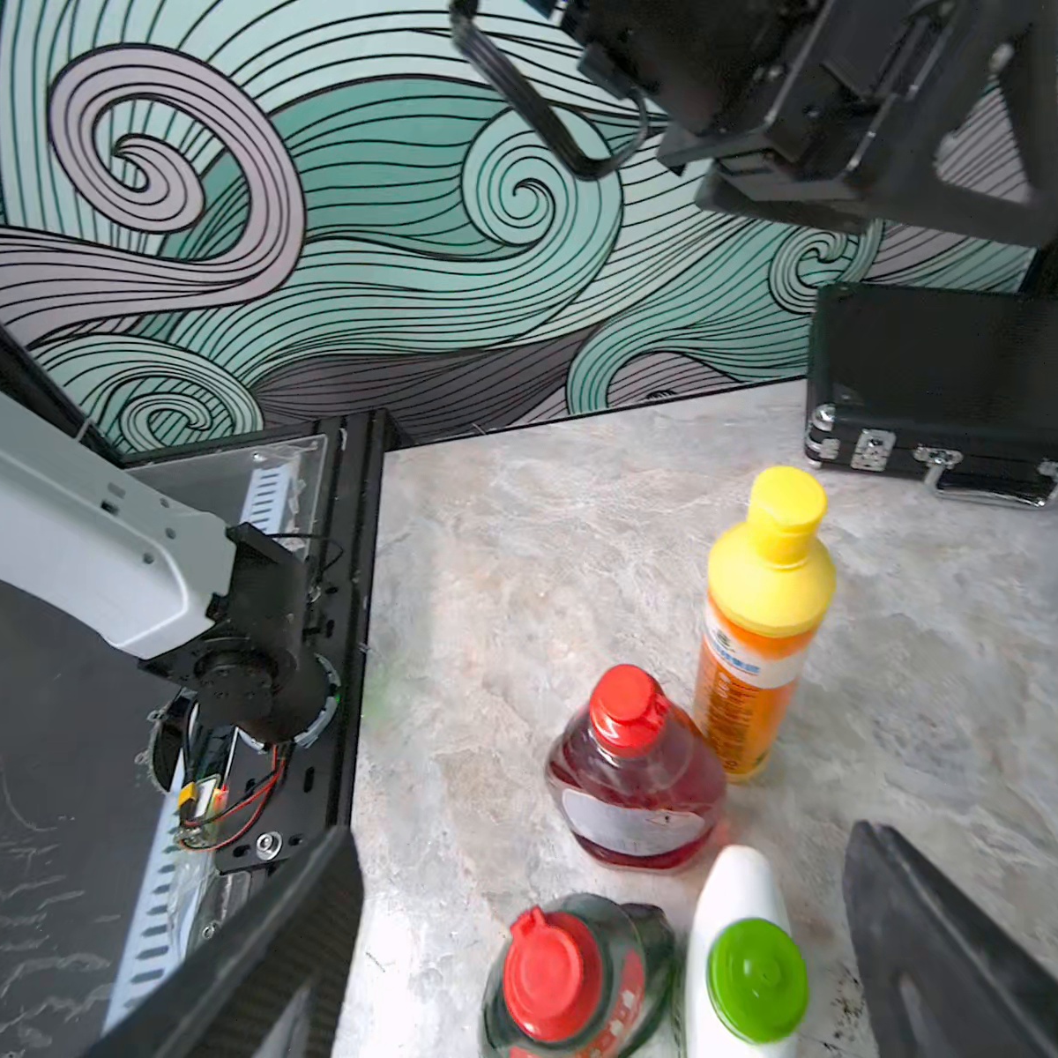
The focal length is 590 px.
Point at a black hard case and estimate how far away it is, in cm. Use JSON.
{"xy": [1019, 383], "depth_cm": 51.4}
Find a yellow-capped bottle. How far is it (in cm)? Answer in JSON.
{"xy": [772, 570], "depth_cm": 23.6}
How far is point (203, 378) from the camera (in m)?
0.590
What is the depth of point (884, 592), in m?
0.476
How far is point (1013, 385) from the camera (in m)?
0.513
